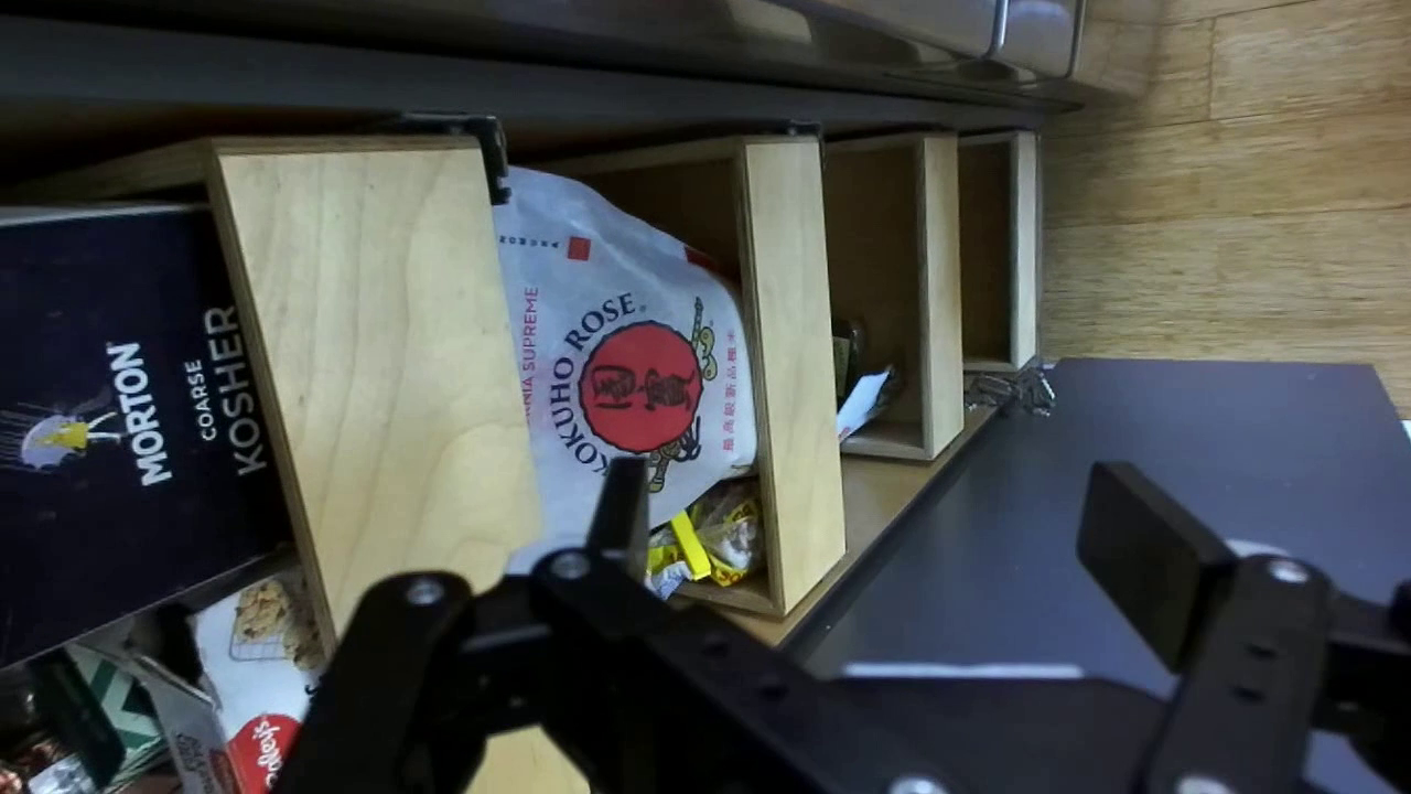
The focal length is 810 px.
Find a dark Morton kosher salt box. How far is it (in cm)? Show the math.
Pixel: (120, 419)
Edge pixels: (146, 208), (146, 607)
Size in the image = 607 - 208 = 399 px
True size ~ 13.1 cm
Distance from the camera = focal length * true size / size in the image = 810 * 13.1 / 399 = 26.6 cm
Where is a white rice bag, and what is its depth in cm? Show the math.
Pixel: (617, 364)
Edge pixels: (605, 201), (659, 523)
Size in the image = sqrt((659 - 605)**2 + (523 - 201)**2) = 326 px
True size ~ 20.1 cm
Distance from the camera = focal length * true size / size in the image = 810 * 20.1 / 326 = 49.9 cm
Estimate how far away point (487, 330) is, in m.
0.333
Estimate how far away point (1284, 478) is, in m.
0.734
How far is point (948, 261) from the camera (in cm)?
82.6
